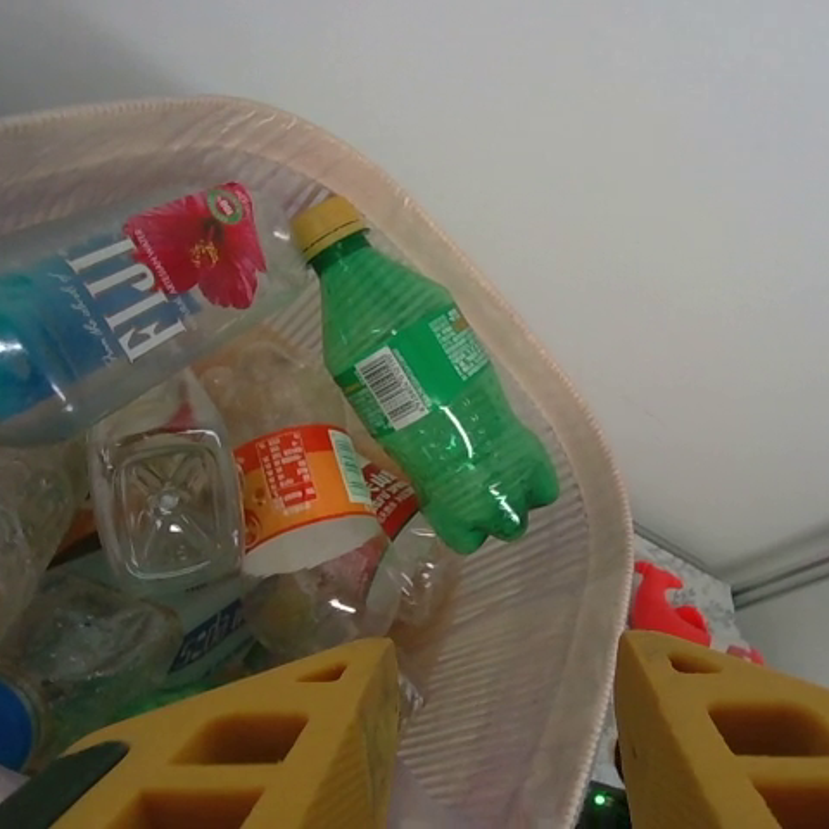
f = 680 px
Operator: If the image were flipped only top to bottom, which side of the red flower label at <196, 240> would the green bottle at <415, 372> be on, left or right?
Robot: right
Operator: Which side of the red flower label at <196, 240> would you tap to send it toward the middle of the picture, right or left?
Robot: left
